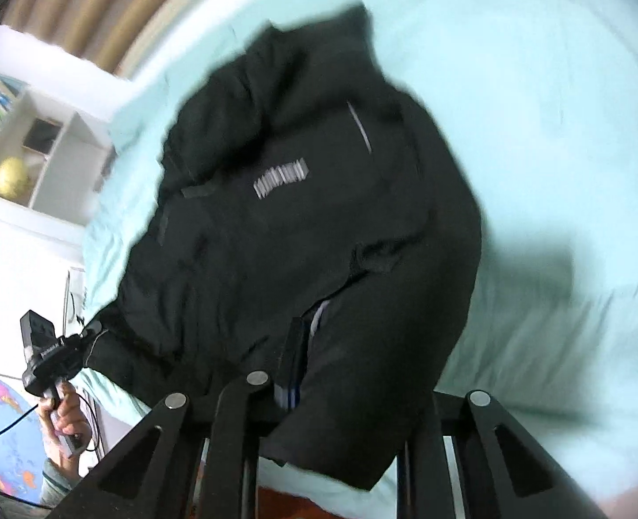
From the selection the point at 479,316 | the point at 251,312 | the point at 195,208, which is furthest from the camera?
the point at 195,208

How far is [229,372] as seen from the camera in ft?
0.911

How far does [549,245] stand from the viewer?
170 millimetres

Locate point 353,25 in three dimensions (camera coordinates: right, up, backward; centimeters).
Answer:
(5.3, 37.9, -31.8)

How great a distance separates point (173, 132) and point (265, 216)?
0.298 meters

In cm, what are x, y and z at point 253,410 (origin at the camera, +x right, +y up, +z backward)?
(-2.0, -4.5, -7.0)

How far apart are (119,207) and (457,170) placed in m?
0.956

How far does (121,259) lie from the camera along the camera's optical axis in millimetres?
610

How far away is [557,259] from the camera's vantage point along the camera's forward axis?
0.164 meters

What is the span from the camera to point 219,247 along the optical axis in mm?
349

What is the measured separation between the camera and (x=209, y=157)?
361 mm

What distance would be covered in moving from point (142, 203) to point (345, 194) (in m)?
0.615

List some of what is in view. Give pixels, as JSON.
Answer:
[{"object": "shelf", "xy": [40, 148]}]

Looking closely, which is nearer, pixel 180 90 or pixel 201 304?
pixel 201 304

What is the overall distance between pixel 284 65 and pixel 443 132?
0.249m

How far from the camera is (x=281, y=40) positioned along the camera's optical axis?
347mm

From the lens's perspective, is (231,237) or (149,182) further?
(149,182)

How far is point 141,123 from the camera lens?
32.45 inches
